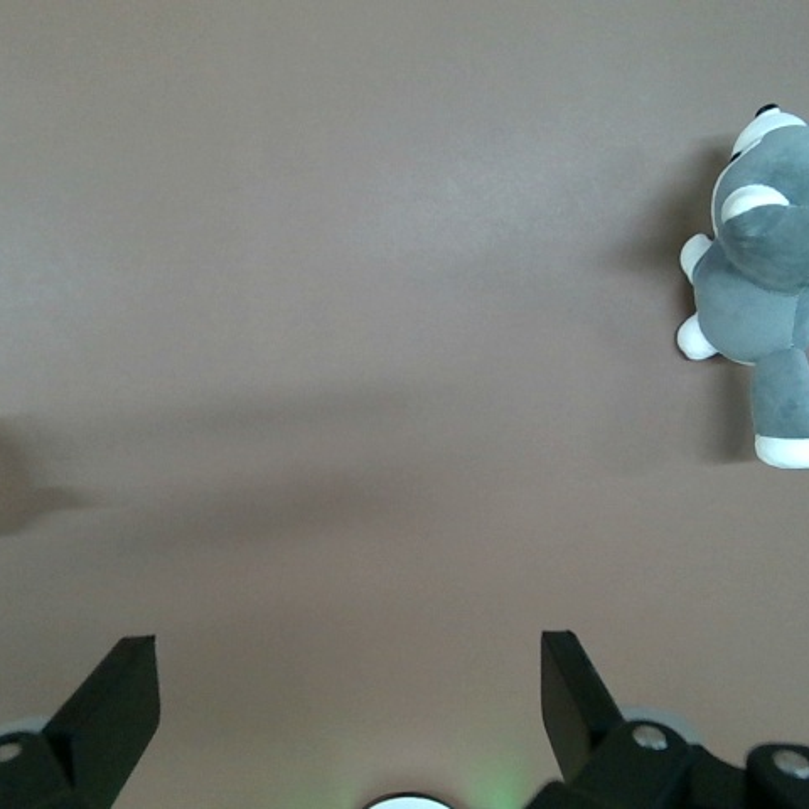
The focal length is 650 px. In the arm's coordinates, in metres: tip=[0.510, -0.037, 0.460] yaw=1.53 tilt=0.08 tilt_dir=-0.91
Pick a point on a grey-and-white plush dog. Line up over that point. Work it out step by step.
Grey-and-white plush dog: at (806, 194)
Where the gripper would land: (406, 389)
Error right in the image ≈ 0.276 m
Error up in the image ≈ 0.150 m
Image right, in the arm's axes = (cos(yaw), sin(yaw)) = (cos(1.53), sin(1.53)) = (0.041, 0.999)
Image up, in the arm's axes = (-sin(yaw), cos(yaw)) = (-0.999, 0.041)
Move = error right · image right + error up · image up = 0.276 · (0.041, 0.999) + 0.150 · (-0.999, 0.041) = (-0.139, 0.282) m
Target = tip + move = (0.510, -0.037) + (-0.139, 0.282) = (0.371, 0.245) m
Length of the move = √((-0.139)² + 0.282²) = 0.314 m
Lined up before the move (within 0.02 m)? 0.314 ≥ 0.02, so no
